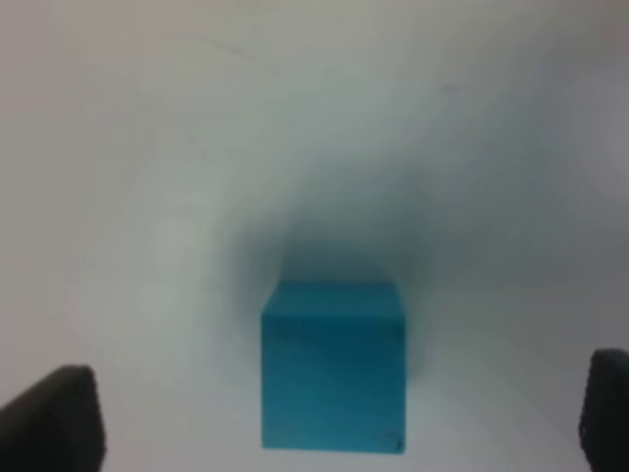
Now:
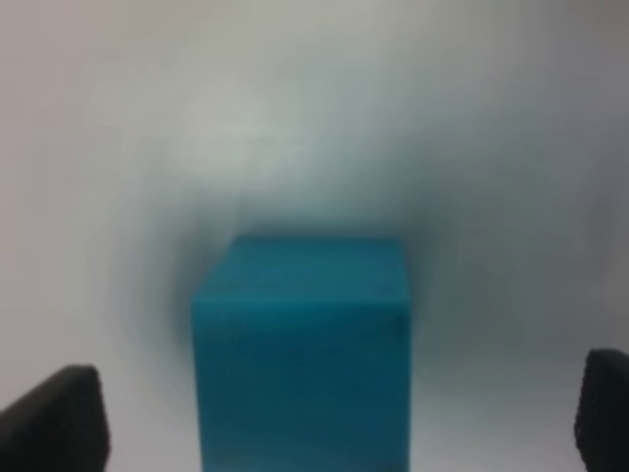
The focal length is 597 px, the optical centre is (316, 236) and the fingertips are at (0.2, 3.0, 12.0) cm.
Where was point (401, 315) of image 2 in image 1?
[399, 326]
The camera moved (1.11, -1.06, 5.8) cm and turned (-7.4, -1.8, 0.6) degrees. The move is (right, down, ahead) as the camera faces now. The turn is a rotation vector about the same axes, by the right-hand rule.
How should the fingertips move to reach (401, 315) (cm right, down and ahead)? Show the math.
Same point in image 1: (399, 326)
Lens distortion: small
With the camera's turn undone = (399, 326) rotated by (7.4, 1.8, -0.6) degrees = (418, 248)
Shift in y = 248 − 315 = -67 px
Pixels from centre = 248 − 236 = 12 px
Depth = (focal length × move down − pixels from centre × move ahead) / shift = (597 × (-1.06) − 12 × 5.8) / (-67) = (-632.82 − 69.6) / (-67) = -702.42 / (-67) = 10.5 cm
Right of the camera = (x − centre x) × depth / focal length = (401 − 316) × 10.5 / 597 = 1.5 cm
Down from the camera = (y − centre y) × depth / focal length = (315 − 236) × 10.5 / 597 = 1.4 cm
Offset = (right, down, depth) − fingertips = (1.5, 1.4, 10.5) − (0.2, 3.0, 12.0) = (1.3, -1.6, -1.5) cm
Between the fingers? no
